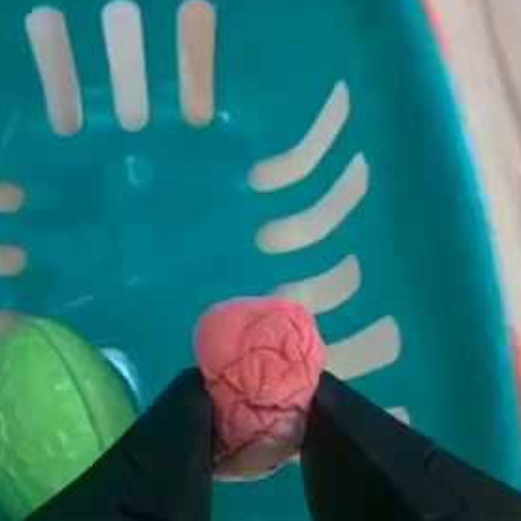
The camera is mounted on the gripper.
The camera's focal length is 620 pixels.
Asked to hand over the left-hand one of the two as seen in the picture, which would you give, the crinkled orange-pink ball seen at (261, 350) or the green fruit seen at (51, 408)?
the green fruit
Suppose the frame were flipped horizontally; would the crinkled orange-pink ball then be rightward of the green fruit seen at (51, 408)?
no
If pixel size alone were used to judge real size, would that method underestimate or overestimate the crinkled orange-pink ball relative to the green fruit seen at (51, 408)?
overestimate
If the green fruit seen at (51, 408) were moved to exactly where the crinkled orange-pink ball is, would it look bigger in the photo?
yes
